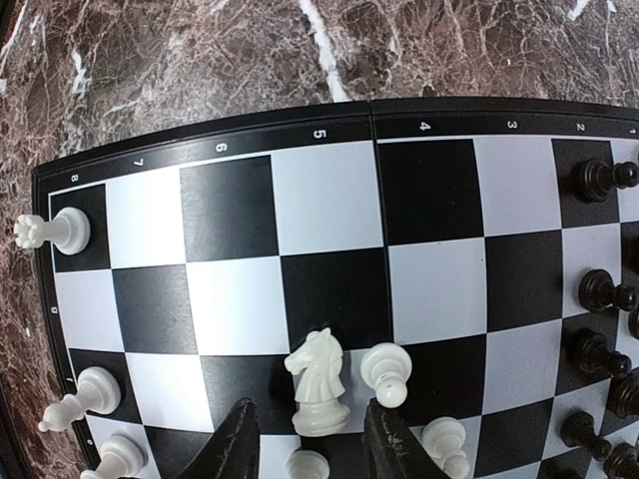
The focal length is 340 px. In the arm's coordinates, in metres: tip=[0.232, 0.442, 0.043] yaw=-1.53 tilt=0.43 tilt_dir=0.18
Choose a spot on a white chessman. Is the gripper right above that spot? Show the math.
White chessman: pixel (320, 416)
Going straight down, the gripper lands at: (311, 414)
Error right in the image ≈ 0.003 m
Error up in the image ≈ 0.001 m
Image right, in the arm's axes = (cos(yaw), sin(yaw)) = (cos(-1.53), sin(-1.53)) = (0.041, -0.999)
Image up, in the arm's axes = (-sin(yaw), cos(yaw)) = (0.999, 0.041)
Move = error right × image right + error up × image up = 0.003 × (0.041, -0.999) + 0.001 × (0.999, 0.041) = (0.001, -0.003) m
Goal = tip + move = (0.232, 0.442) + (0.001, -0.003) = (0.233, 0.439) m
Distance to move = √(0.001² + (-0.003)²) = 0.003 m
Lined up (within 0.02 m)? 0.003 < 0.02, so yes
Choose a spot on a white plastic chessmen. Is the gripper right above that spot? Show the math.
White plastic chessmen: pixel (98, 394)
Going straight down, the gripper lands at: (311, 414)
Error right in the image ≈ -0.080 m
Error up in the image ≈ -0.006 m, ignoring height (the point only appears above the landing spot because of the viewpoint)
Image right, in the arm's axes = (cos(yaw), sin(yaw)) = (cos(-1.53), sin(-1.53)) = (0.041, -0.999)
Image up, in the arm's axes = (-sin(yaw), cos(yaw)) = (0.999, 0.041)
Move = error right × image right + error up × image up = -0.080 × (0.041, -0.999) + (-0.006) × (0.999, 0.041) = (-0.009, 0.080) m
Goal = tip + move = (0.232, 0.442) + (-0.009, 0.080) = (0.223, 0.522) m
Distance to move = √((-0.009)² + 0.080²) = 0.081 m
Lined up (within 0.02 m)? 0.081 ≥ 0.02, so no
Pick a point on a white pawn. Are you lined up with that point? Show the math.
White pawn: pixel (444, 434)
Going straight down, the gripper lands at: (311, 414)
Error right in the image ≈ 0.044 m
Error up in the image ≈ -0.012 m
Image right, in the arm's axes = (cos(yaw), sin(yaw)) = (cos(-1.53), sin(-1.53)) = (0.041, -0.999)
Image up, in the arm's axes = (-sin(yaw), cos(yaw)) = (0.999, 0.041)
Move = error right × image right + error up × image up = 0.044 × (0.041, -0.999) + (-0.012) × (0.999, 0.041) = (-0.010, -0.044) m
Goal = tip + move = (0.232, 0.442) + (-0.010, -0.044) = (0.222, 0.398) m
Distance to move = √((-0.010)² + (-0.044)²) = 0.045 m
Lined up (within 0.02 m)? 0.045 ≥ 0.02, so no
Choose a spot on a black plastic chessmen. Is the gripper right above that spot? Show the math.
Black plastic chessmen: pixel (600, 293)
Going straight down, the gripper lands at: (311, 414)
Error right in the image ≈ 0.098 m
Error up in the image ≈ 0.033 m
Image right, in the arm's axes = (cos(yaw), sin(yaw)) = (cos(-1.53), sin(-1.53)) = (0.041, -0.999)
Image up, in the arm's axes = (-sin(yaw), cos(yaw)) = (0.999, 0.041)
Move = error right × image right + error up × image up = 0.098 × (0.041, -0.999) + 0.033 × (0.999, 0.041) = (0.037, -0.097) m
Goal = tip + move = (0.232, 0.442) + (0.037, -0.097) = (0.269, 0.345) m
Distance to move = √(0.037² + (-0.097)²) = 0.104 m
Lined up (within 0.02 m)? 0.104 ≥ 0.02, so no
